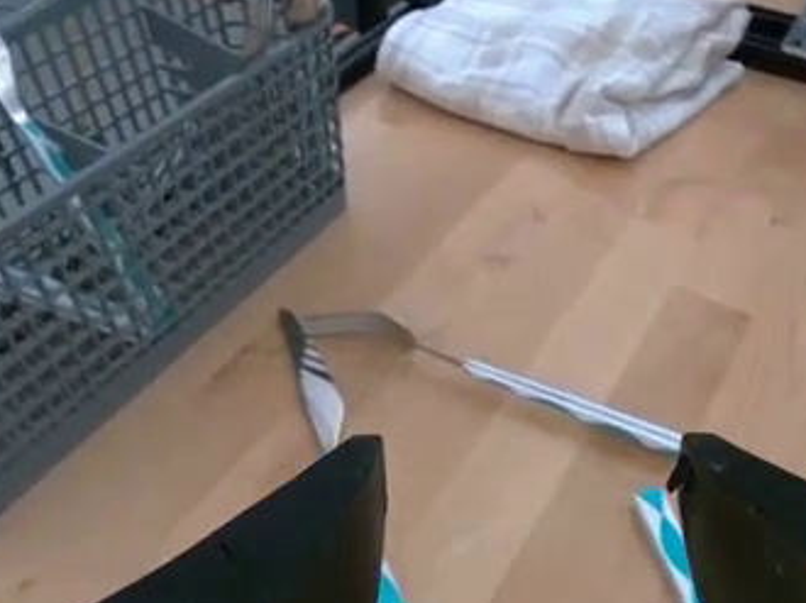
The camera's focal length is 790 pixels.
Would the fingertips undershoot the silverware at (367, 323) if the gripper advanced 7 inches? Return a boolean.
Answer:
True
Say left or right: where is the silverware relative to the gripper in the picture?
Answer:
left
